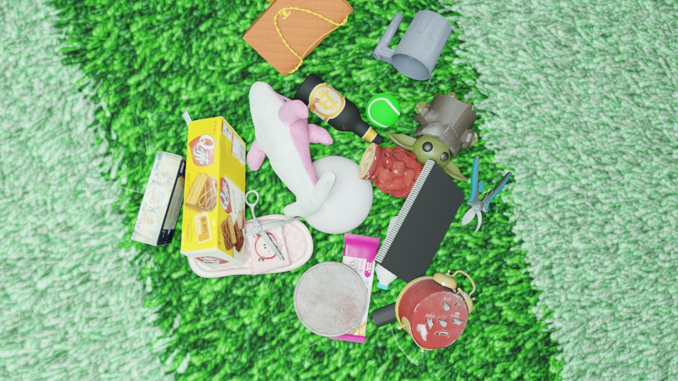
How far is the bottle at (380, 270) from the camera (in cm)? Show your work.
Edge pixels: (389, 222), (388, 287)
Real span: about 12.3 cm
Span in the image = sqrt((389 - 388)^2 + (287 - 222)^2) = 65 px
Focal length: about 490 px
Distance from the camera = focal length * real span / span in the image = 490 * 12.3 / 65 = 92.7 cm
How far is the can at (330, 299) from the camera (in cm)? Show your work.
Edge pixels: (330, 261), (330, 337)
Real span: about 13.7 cm
Span in the image = 337 - 261 = 76 px
Distance from the camera = focal length * real span / span in the image = 490 * 13.7 / 76 = 88.3 cm
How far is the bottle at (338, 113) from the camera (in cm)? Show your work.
Edge pixels: (301, 84), (381, 142)
Real span: about 18.5 cm
Span in the image = sqrt((381 - 301)^2 + (142 - 84)^2) = 99 px
Distance from the camera = focal length * real span / span in the image = 490 * 18.5 / 99 = 91.6 cm
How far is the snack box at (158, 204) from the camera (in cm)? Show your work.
Edge pixels: (175, 154), (149, 244)
Real span: about 15.6 cm
Span in the image = sqrt((175 - 149)^2 + (244 - 154)^2) = 94 px
Distance from the camera = focal length * real span / span in the image = 490 * 15.6 / 94 = 81.3 cm
